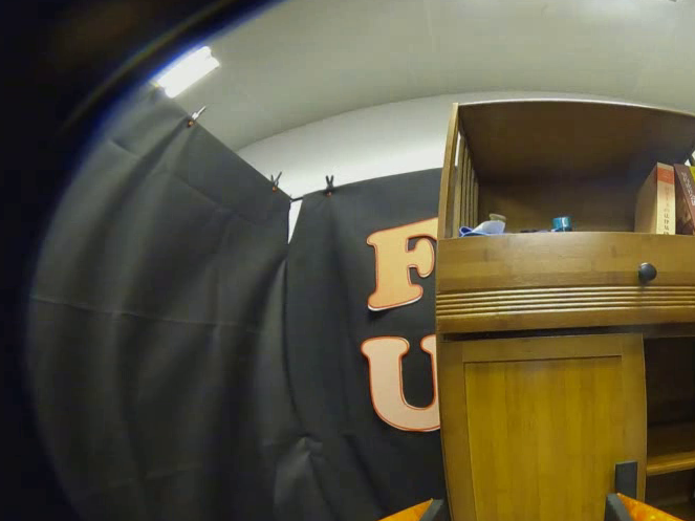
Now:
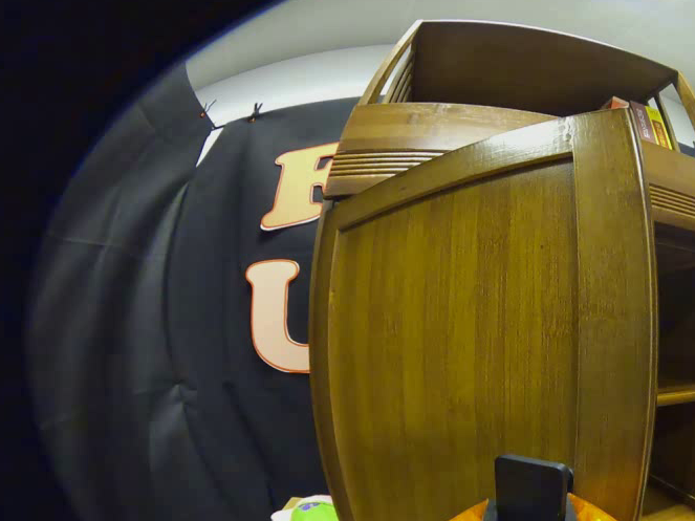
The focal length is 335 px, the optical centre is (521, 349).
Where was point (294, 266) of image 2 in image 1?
[404, 343]
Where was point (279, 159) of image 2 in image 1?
[369, 240]
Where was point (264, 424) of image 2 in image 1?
[382, 469]
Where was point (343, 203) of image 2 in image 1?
[454, 340]
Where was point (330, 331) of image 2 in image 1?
[459, 430]
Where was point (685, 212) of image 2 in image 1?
out of view
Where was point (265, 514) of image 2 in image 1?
out of view
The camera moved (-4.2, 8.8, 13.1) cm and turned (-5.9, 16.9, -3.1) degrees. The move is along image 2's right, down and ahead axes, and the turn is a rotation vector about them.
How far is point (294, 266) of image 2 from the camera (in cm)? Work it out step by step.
Match in image 1: (404, 343)
Lens distortion: too large to triangulate
Estimated depth ≈ 67.6 cm
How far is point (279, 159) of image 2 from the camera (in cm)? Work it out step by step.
Match in image 1: (369, 240)
Lens distortion: too large to triangulate
Estimated depth ≈ 62.6 cm
